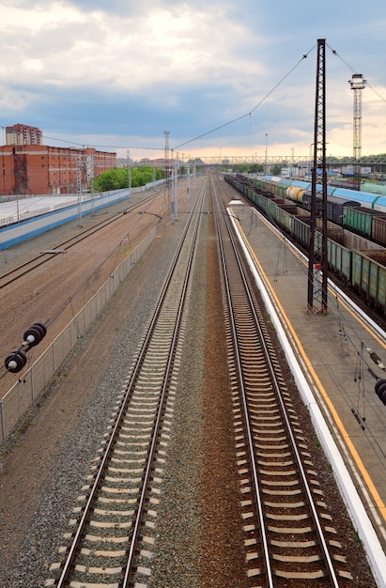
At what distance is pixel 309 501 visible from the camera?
442 inches

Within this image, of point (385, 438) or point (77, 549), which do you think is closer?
point (77, 549)

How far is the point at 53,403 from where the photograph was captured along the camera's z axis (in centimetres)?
1666

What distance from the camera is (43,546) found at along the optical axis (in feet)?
33.5

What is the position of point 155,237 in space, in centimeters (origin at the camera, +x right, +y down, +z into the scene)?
(-396, -600, 5516)

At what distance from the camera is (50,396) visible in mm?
17172

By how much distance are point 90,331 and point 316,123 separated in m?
13.9

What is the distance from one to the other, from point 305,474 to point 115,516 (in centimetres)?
447

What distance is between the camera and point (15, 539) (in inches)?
412

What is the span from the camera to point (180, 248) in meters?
46.8

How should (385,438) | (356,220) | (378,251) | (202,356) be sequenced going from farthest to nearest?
1. (356,220)
2. (378,251)
3. (202,356)
4. (385,438)

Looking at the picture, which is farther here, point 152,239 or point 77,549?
point 152,239

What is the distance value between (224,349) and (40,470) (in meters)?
9.77

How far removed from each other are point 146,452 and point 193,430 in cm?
167

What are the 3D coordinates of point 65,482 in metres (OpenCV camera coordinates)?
(-3.02, 4.45, 12.36)

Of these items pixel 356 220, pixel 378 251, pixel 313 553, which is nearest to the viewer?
pixel 313 553

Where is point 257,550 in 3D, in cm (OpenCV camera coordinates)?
(124, 492, 1002)

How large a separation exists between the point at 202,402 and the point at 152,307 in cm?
1150

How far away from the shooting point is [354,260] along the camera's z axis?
28.7 meters

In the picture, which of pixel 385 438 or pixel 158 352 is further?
pixel 158 352

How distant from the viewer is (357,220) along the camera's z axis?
45125mm

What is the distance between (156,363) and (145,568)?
34.1 feet

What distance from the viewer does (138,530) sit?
10.4m
